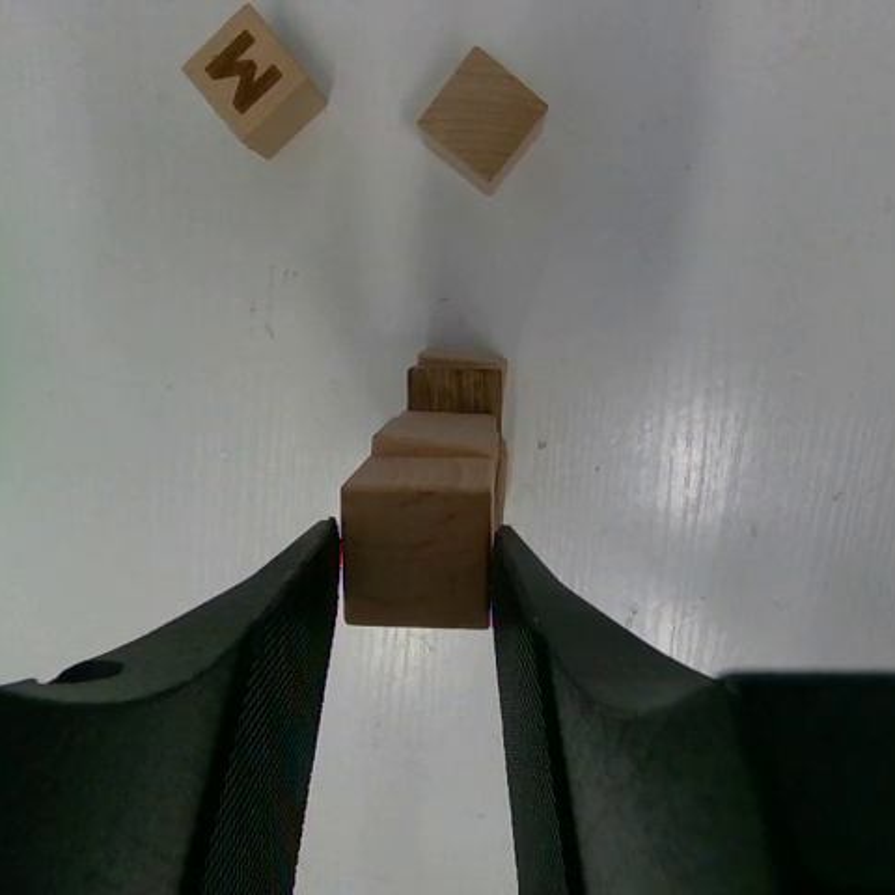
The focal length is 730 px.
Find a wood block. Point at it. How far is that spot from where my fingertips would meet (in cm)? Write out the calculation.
Where the fingertips would meet: pixel (411, 538), depth ≈ 14.9 cm
Wood block: pixel (250, 79), depth ≈ 22.8 cm
Forward = object depth - fingertip depth = 22.8 - 14.9 = 7.9 cm
Right of the fingertips ≈ -5.4 cm
Down from the fingertips ≈ -13.5 cm
Total distance = sqrt(forward^2 + right^2 + down^2) = sqrt(7.9^2 + (-5.4)^2 + (-13.5)^2) = 16.5 cm
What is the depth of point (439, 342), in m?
0.268
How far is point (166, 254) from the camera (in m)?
0.268
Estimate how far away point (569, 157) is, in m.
0.253
